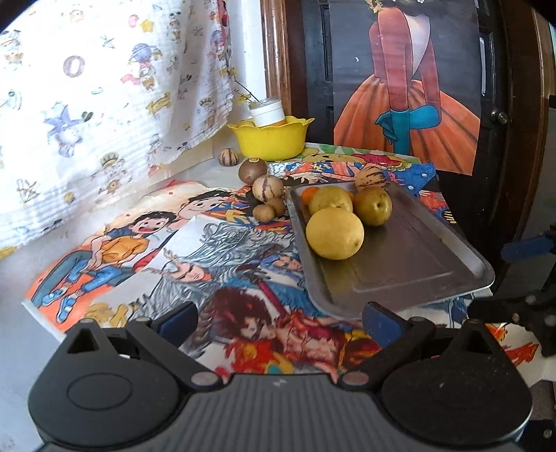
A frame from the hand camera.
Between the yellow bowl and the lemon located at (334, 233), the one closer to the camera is the lemon.
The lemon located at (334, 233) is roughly 6.0 cm across.
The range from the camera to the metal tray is 25.8 cm.
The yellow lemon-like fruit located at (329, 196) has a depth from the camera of 30.3 cm.
